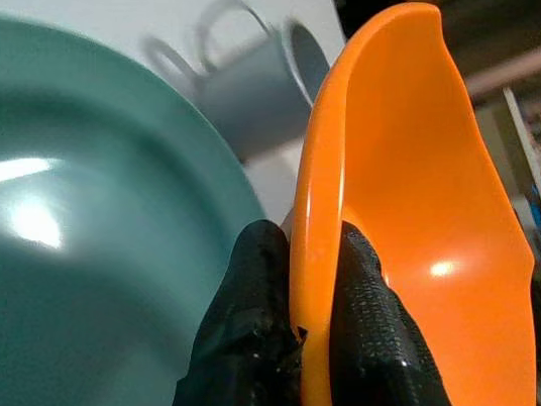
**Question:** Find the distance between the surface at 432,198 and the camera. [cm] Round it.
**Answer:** I'd say 19cm.

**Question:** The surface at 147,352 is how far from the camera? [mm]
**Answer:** Depth: 166mm.

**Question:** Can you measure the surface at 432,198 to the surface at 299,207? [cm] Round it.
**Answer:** Looks like 14cm.

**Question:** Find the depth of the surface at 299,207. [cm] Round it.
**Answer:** The surface at 299,207 sits about 7cm away.

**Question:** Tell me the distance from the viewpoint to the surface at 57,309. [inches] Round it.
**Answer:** Somewhere near 6in.

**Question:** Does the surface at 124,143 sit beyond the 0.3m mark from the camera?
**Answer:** no

